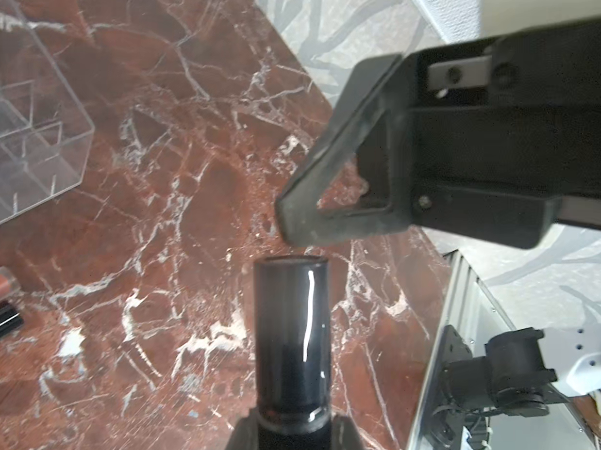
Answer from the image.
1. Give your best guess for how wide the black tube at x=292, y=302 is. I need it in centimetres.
1.8cm
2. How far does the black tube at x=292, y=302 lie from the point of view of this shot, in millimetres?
77mm
